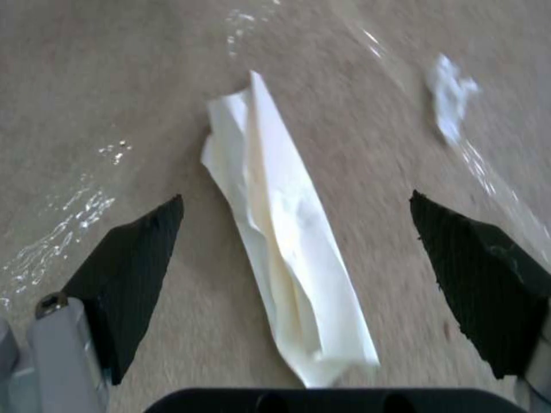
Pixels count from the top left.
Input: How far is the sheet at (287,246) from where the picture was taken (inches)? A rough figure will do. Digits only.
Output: 10
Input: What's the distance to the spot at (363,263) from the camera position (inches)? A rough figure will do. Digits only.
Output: 13
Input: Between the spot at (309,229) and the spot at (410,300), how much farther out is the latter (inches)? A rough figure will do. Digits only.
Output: 2
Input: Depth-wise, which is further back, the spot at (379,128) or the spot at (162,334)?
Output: spot at (379,128)
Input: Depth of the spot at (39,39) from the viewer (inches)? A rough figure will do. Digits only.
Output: 10
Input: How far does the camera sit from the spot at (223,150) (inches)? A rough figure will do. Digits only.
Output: 10
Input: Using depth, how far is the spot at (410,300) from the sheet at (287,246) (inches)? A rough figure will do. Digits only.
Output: 7
